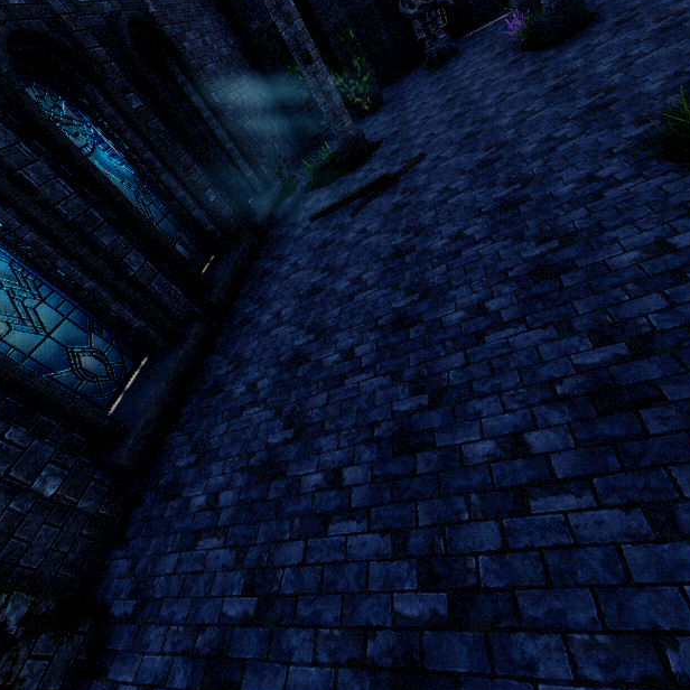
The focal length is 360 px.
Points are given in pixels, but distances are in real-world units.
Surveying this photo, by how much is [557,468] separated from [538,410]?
445mm

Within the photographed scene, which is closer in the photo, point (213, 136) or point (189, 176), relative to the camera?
point (189, 176)

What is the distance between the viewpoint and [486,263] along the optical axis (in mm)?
3980

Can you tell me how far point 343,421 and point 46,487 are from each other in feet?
10.3

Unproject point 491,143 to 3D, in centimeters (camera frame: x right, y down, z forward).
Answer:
(244, -335, 594)

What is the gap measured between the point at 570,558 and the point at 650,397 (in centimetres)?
114

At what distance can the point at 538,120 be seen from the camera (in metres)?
5.61

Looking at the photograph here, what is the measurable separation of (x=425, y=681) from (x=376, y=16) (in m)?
17.7

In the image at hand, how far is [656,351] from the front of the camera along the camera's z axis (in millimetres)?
2441

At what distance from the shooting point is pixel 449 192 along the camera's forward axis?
18.3 feet

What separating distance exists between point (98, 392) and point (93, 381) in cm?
16

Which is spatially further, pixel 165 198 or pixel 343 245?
pixel 165 198

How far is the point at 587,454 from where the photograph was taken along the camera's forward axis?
2.25 m

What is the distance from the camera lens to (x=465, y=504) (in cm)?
244

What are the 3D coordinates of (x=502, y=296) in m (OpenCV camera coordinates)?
(1.56, -0.48, 3.53)

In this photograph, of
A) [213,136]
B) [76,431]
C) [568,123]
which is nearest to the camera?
[76,431]

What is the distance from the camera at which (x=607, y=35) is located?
640cm

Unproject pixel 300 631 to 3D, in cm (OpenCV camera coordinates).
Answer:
(-30, 195, 246)

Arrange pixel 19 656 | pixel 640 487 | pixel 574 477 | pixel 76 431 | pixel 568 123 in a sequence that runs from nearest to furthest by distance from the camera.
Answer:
pixel 640 487
pixel 574 477
pixel 19 656
pixel 76 431
pixel 568 123

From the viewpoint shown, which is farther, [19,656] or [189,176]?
[189,176]

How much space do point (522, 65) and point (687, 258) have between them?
7360 millimetres

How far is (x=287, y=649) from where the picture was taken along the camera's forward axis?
7.96 feet

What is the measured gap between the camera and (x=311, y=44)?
803 centimetres
